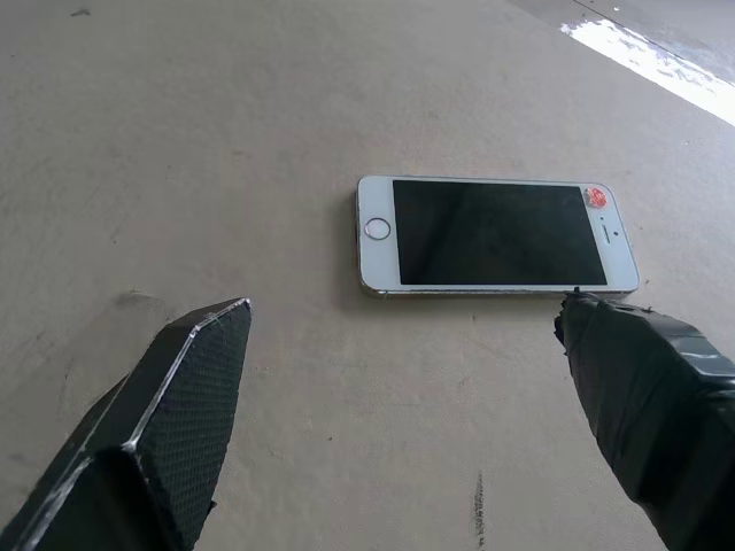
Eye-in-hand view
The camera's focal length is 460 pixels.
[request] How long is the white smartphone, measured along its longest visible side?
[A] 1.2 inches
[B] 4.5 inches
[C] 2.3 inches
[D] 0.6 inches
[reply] [B] 4.5 inches
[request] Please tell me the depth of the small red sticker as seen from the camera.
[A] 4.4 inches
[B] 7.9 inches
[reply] [B] 7.9 inches
